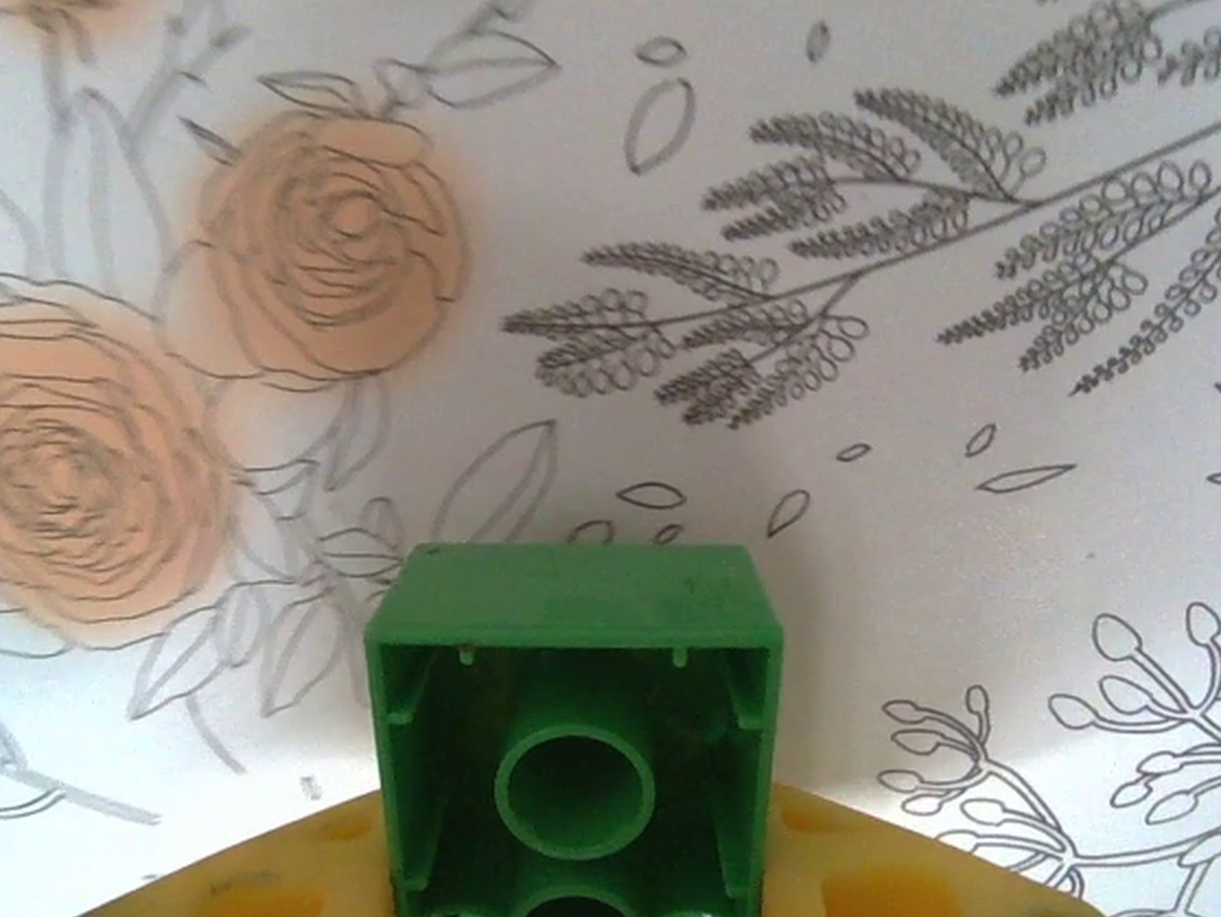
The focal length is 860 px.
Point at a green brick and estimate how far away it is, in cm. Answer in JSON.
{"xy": [578, 697], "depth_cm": 7.6}
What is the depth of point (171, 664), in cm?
10.2
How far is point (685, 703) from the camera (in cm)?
8.6
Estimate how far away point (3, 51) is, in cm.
8.3
